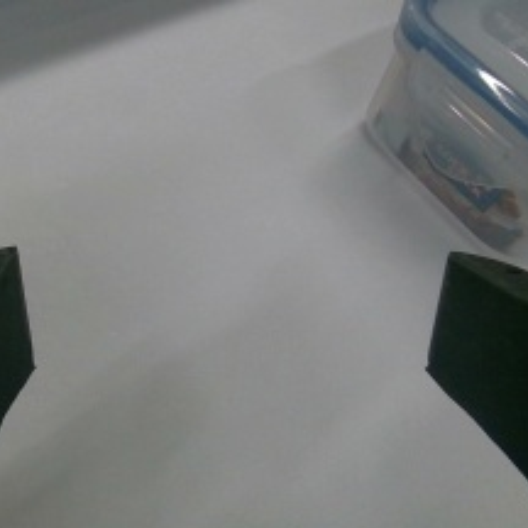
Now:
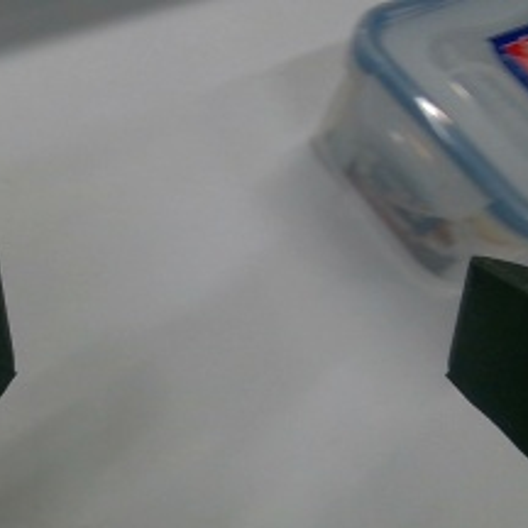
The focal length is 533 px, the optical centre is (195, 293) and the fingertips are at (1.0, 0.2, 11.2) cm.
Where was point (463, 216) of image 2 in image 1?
out of view
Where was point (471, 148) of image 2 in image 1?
out of view
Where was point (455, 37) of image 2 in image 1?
[509, 6]
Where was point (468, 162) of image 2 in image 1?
out of view
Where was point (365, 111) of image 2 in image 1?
[417, 87]
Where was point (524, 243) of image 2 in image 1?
out of view
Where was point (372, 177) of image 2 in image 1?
[428, 155]
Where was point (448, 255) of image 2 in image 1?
[514, 228]
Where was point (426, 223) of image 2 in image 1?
[489, 197]
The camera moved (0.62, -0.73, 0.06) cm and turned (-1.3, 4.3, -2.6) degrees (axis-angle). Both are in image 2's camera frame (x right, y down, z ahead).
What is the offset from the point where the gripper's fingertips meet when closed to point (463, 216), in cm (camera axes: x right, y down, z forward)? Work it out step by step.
Match in image 1: out of view, so can't triangulate
Depth by eye ≈ 14.9 cm
Right of the camera = (x - centre x) * depth / focal length = (463 - 195) * 14.9 / 533 = 7.5 cm
Down from the camera = (y - centre y) * depth / focal length = (216 - 293) * 14.9 / 533 = -2.2 cm
Offset = (right, down, depth) - fingertips = (7.5, -2.2, 14.9) - (1.0, 0.2, 11.2) = (6.5, -2.4, 3.7) cm
Would the fingertips close on that exact spot? no
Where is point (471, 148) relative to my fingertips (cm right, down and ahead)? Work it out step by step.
Match in image 1: out of view, so can't triangulate
Depth by eye ≈ 14.5 cm
Right of the camera = (x - centre x) * depth / focal length = (471 - 195) * 14.5 / 533 = 7.5 cm
Down from the camera = (y - centre y) * depth / focal length = (148 - 293) * 14.5 / 533 = -3.9 cm
Offset = (right, down, depth) - fingertips = (7.5, -3.9, 14.5) - (1.0, 0.2, 11.2) = (6.5, -4.1, 3.3) cm
Would the fingertips close on that exact spot? no
